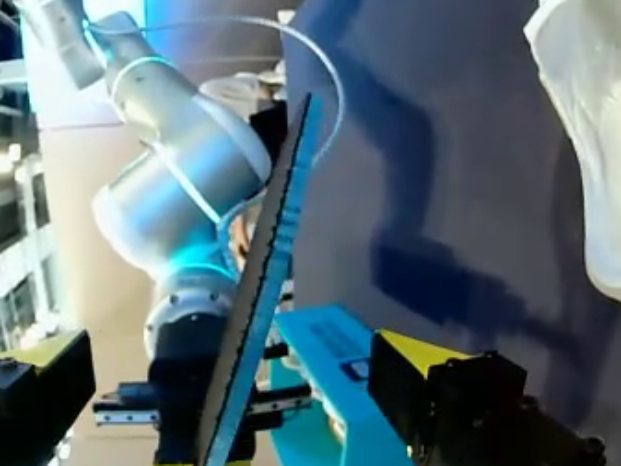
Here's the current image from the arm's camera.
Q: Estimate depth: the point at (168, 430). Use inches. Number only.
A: 7.7
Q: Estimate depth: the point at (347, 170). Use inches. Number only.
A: 27.0
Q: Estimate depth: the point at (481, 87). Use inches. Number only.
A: 13.9
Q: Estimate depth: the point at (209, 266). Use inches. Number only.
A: 14.0
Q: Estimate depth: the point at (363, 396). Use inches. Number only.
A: 17.3
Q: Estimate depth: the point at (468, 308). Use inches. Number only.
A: 16.1
